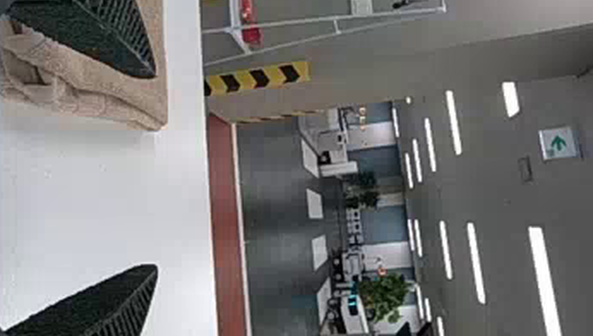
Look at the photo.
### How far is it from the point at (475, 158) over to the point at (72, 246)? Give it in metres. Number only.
5.82

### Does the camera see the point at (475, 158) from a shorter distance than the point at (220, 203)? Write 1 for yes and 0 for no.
0

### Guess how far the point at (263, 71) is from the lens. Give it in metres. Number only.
2.29

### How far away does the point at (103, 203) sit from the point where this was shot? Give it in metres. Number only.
0.36

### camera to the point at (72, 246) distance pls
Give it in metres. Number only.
0.32

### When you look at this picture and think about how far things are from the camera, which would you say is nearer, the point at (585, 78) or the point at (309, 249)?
point at (585, 78)

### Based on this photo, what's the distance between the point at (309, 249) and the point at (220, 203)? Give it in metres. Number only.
3.70

